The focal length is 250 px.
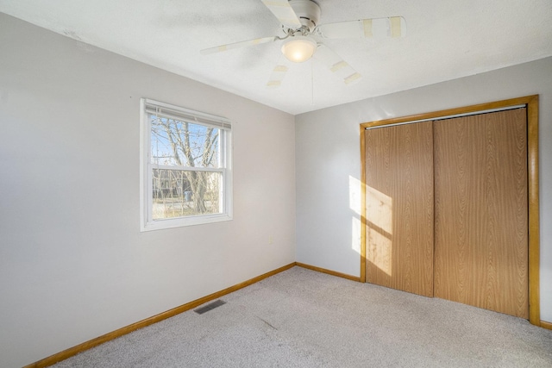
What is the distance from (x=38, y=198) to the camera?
1.75 m

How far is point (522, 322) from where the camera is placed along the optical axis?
7.41 ft

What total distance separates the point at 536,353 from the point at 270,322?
207cm

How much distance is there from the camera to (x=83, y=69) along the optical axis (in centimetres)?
195

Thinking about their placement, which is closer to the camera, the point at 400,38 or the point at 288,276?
the point at 400,38

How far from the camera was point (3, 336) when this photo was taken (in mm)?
1608

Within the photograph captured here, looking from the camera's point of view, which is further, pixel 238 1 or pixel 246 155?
pixel 246 155

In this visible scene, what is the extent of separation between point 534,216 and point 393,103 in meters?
1.75

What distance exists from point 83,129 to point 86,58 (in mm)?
572

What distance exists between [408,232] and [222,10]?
2891mm

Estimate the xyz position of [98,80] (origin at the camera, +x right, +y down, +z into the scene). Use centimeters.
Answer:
(-145, -84, 202)

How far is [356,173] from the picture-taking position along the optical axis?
335 cm

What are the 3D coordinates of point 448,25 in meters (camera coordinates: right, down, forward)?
(1.24, -1.14, 1.77)

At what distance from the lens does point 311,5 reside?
1506 mm

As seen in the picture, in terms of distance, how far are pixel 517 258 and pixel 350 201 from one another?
1711 mm

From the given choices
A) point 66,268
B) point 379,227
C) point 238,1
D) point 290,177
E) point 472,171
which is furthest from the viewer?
point 290,177

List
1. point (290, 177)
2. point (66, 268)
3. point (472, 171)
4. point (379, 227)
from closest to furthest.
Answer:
point (66, 268), point (472, 171), point (379, 227), point (290, 177)

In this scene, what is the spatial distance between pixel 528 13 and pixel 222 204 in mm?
3042

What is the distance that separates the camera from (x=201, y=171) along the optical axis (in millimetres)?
2783

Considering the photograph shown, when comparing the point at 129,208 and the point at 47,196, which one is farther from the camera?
the point at 129,208

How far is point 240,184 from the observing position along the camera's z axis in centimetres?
313

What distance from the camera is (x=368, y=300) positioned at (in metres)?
2.77

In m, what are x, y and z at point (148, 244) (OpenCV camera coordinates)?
(-1.18, 0.56, 2.29)
